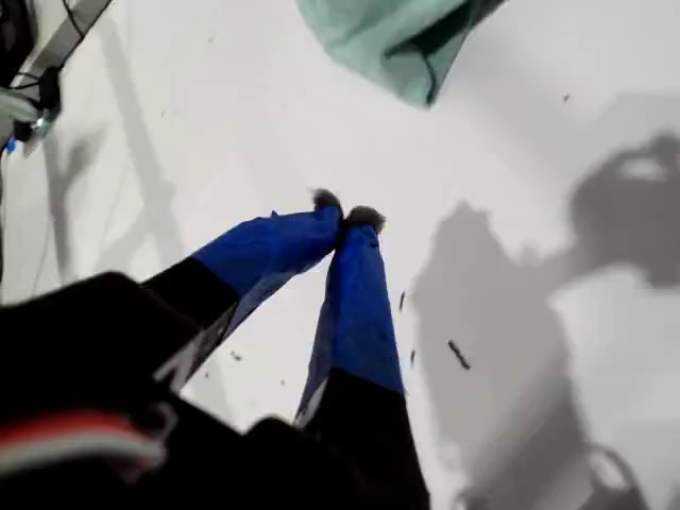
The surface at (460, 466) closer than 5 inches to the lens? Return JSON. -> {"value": false}
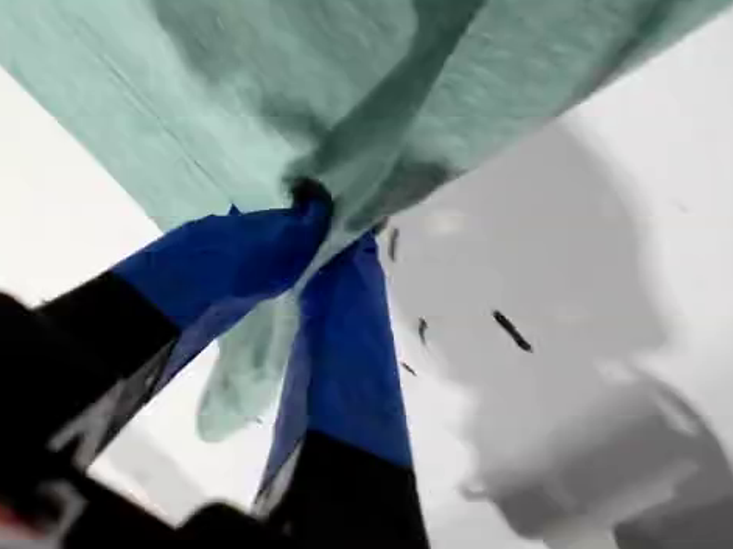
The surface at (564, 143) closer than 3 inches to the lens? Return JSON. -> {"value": false}
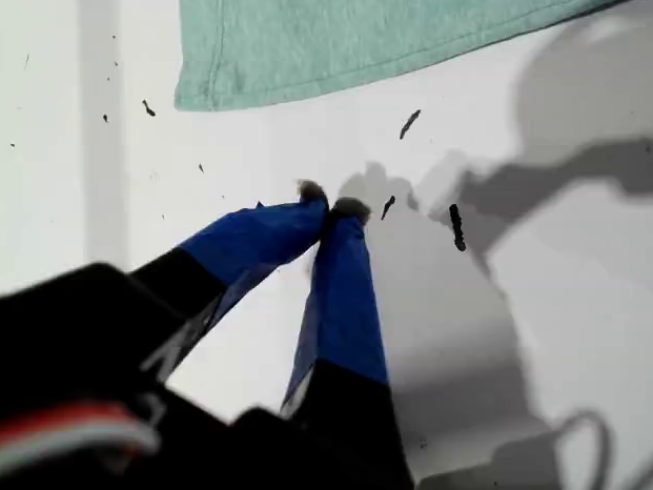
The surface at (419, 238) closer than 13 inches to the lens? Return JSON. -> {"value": true}
